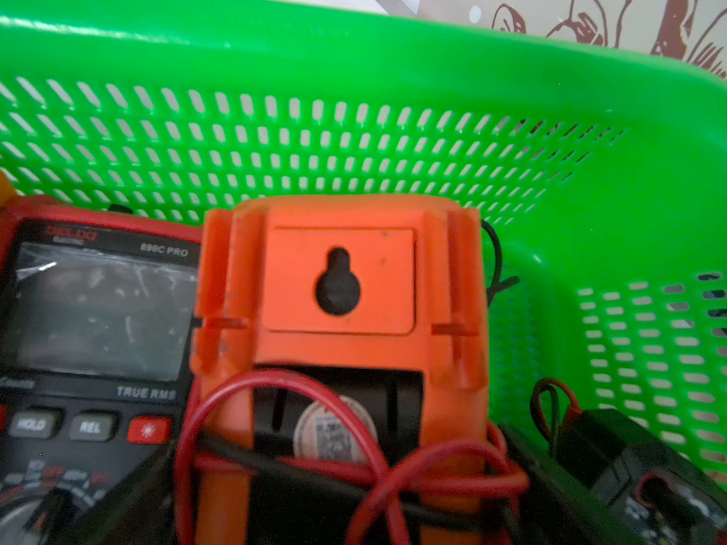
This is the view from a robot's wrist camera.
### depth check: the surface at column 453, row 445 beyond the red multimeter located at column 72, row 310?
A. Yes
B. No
B

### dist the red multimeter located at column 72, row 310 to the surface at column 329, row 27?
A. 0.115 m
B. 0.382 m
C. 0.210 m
A

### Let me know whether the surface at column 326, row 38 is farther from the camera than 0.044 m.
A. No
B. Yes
B

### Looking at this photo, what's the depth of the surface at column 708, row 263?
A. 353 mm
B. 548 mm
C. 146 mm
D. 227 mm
C

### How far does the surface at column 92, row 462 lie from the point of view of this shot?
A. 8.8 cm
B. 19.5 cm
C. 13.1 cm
A

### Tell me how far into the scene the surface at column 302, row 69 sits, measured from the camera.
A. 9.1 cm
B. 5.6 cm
A

